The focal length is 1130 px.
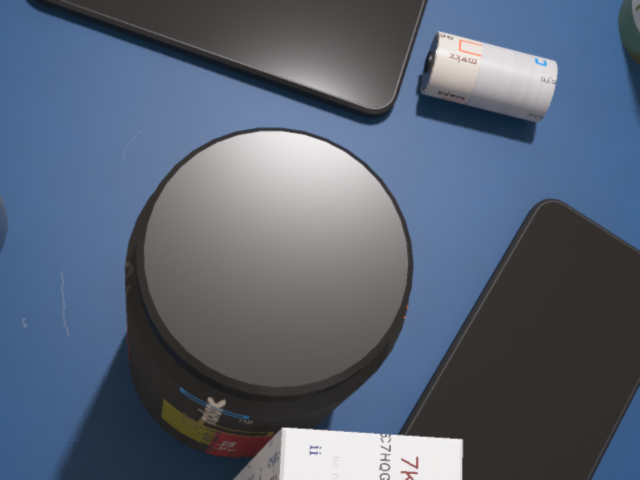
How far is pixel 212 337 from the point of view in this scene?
0.293 metres

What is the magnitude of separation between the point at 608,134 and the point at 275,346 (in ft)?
0.787

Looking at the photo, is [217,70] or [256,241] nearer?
[256,241]

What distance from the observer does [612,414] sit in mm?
437

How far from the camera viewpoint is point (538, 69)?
0.455 metres

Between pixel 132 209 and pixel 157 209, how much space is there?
142 mm

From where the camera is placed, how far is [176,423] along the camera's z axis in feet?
1.231

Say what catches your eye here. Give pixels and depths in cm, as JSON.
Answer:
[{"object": "battery", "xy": [489, 77], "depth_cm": 45.2}]

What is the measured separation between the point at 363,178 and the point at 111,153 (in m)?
0.163

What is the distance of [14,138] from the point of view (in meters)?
0.440

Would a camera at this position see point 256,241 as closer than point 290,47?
Yes

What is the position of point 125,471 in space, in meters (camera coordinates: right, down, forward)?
(-0.071, 0.084, 0.411)

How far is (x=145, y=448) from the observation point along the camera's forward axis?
41.5cm

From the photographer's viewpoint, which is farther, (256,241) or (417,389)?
(417,389)

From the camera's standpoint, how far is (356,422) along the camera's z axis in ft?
1.408

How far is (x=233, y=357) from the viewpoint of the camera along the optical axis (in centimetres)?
29.3

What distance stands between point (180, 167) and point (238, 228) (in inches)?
0.90

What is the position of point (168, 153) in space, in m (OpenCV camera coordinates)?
(-0.060, -0.034, 0.448)
